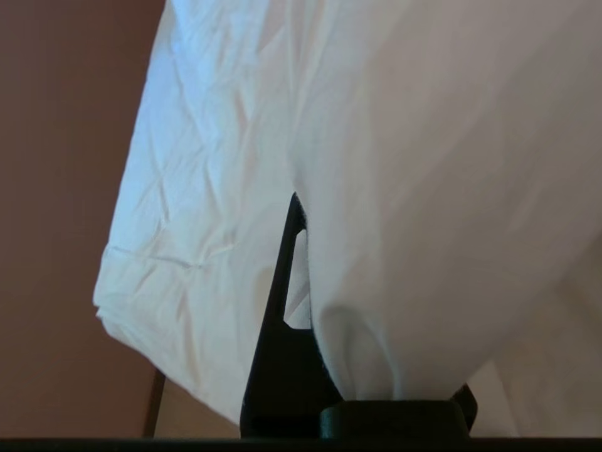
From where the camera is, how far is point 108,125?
1504mm

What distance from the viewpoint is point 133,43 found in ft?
5.148

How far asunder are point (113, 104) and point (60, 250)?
0.562m

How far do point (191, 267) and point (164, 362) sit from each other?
0.138m

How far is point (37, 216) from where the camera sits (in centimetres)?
135.2

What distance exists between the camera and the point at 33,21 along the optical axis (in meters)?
1.349

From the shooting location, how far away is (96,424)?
1.468 meters

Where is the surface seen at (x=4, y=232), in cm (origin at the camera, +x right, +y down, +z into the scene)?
(-94.0, 2.1, 129.0)

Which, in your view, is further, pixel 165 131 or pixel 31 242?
pixel 31 242

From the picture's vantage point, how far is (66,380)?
1402 millimetres

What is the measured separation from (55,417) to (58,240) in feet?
1.969

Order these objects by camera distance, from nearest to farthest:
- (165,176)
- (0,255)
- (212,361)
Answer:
(212,361) < (165,176) < (0,255)

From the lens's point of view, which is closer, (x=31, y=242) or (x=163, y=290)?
(x=163, y=290)

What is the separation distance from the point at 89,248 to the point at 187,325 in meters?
1.150

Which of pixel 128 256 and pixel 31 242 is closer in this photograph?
pixel 128 256

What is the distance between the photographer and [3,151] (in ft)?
4.237

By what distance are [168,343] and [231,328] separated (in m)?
0.148

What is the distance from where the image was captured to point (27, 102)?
1335mm

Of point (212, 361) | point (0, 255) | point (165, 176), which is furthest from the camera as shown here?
point (0, 255)

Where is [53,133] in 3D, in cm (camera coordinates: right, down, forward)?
(-84.0, -31.4, 138.4)

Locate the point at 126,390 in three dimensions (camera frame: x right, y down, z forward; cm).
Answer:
(-66.2, 62.4, 153.9)

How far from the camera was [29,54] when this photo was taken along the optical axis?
133.9 centimetres

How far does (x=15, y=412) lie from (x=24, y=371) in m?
0.127
